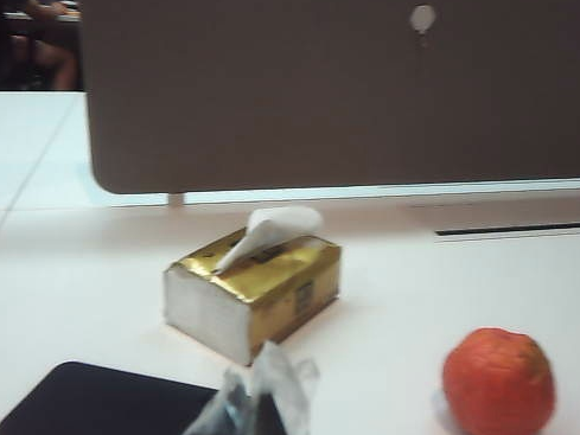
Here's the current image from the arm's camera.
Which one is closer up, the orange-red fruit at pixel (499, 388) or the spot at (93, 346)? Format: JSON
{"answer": "orange-red fruit at pixel (499, 388)"}
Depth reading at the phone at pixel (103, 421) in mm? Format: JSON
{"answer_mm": 368}
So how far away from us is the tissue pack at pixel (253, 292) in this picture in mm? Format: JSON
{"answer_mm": 427}
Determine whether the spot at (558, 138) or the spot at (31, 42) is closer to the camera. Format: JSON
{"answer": "spot at (558, 138)"}
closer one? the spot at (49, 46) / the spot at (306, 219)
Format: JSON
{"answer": "spot at (306, 219)"}
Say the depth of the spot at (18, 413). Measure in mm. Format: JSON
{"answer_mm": 372}
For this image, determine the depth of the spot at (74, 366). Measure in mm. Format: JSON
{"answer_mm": 414}
